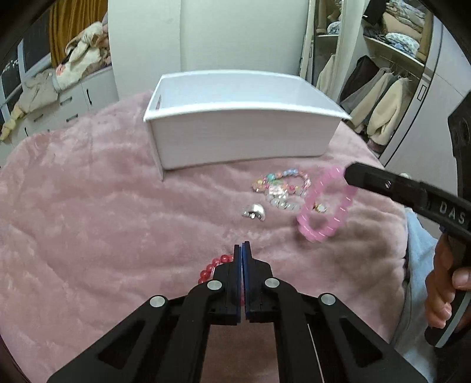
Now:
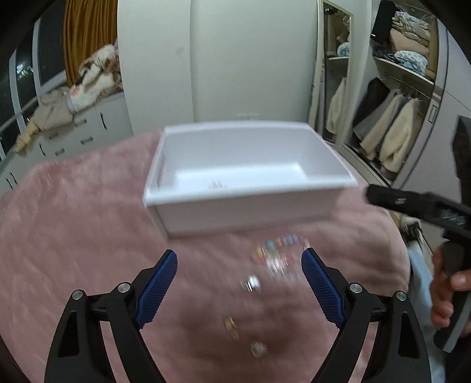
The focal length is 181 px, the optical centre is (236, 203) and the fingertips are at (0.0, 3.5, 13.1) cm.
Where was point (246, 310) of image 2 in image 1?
[251, 239]
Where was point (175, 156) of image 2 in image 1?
[170, 95]
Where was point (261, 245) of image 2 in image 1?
[261, 177]
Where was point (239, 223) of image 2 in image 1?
[237, 157]
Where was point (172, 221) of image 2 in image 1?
[169, 153]
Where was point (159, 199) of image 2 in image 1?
[159, 115]
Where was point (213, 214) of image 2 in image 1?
[212, 140]
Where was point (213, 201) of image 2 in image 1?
[214, 115]
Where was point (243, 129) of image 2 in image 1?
[237, 75]
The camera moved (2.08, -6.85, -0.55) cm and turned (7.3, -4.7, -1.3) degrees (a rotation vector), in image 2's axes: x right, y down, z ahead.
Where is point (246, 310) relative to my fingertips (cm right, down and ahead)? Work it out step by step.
Match in image 1: (251, 239)
Lens distortion: too large to triangulate
Depth ~ 20.4 cm
Right of the camera ~ 1.2 cm
Down from the camera ~ 13.7 cm
From the fingertips = (right, down, depth) - fingertips = (1.2, 13.7, 20.4) - (0.0, 3.5, 13.1) = (1.2, 10.2, 7.3) cm
Between the fingers? no
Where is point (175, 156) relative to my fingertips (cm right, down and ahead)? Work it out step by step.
Match in image 1: (170, 95)
Lens distortion: too large to triangulate
Depth ~ 33.4 cm
Right of the camera ~ -12.1 cm
Down from the camera ~ -9.2 cm
From the fingertips = (right, down, depth) - fingertips = (-12.1, -9.2, 33.4) - (0.0, 3.5, 13.1) = (-12.1, -12.7, 20.3) cm
Between the fingers? no
